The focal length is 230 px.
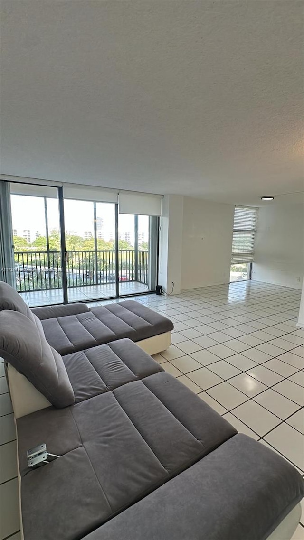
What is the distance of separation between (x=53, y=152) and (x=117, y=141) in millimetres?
823

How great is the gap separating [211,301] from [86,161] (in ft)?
11.8

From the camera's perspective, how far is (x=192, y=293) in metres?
5.61

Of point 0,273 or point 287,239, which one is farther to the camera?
point 287,239

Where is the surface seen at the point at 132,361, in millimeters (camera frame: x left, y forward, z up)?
(156, 1811, -726)

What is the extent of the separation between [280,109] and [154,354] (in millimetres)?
2529

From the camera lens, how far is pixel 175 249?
17.2ft

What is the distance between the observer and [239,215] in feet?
22.3

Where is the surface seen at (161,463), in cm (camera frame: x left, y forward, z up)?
(-4, 103, -87)

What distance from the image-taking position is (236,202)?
5.99 m

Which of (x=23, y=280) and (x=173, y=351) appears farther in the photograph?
(x=23, y=280)

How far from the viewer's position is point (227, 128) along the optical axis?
180 centimetres

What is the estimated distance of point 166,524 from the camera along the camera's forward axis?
0.78 metres

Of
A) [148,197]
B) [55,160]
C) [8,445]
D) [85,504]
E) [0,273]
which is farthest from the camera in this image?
[148,197]

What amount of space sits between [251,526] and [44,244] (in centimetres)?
529

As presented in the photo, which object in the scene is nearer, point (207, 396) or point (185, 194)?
point (207, 396)

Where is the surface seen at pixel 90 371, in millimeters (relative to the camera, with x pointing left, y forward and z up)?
(451, 1680, -747)

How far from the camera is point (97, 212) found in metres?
4.77

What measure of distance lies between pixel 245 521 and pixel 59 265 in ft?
17.7

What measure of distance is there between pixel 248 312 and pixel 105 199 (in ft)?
11.5

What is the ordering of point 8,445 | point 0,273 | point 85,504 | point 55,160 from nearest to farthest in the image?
point 85,504 < point 8,445 < point 55,160 < point 0,273

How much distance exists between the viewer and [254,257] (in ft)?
24.2

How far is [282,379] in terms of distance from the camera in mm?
2324
